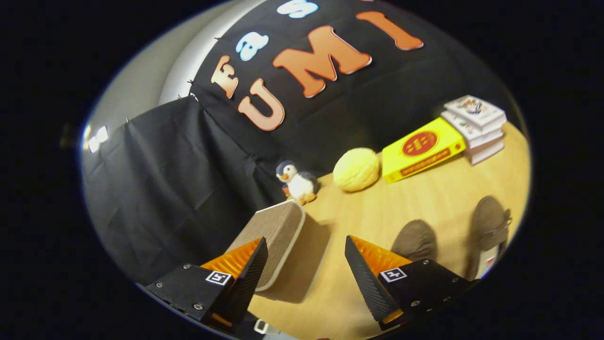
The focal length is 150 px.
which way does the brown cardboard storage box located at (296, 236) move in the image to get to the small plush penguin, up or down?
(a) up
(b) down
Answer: (a) up
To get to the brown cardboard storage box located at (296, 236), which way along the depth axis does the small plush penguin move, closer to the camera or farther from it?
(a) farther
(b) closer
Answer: (b) closer
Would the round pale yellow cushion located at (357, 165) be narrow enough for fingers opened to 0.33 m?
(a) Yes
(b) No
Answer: (a) Yes
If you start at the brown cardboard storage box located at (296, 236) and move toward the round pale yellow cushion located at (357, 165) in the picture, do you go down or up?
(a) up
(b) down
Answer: (a) up
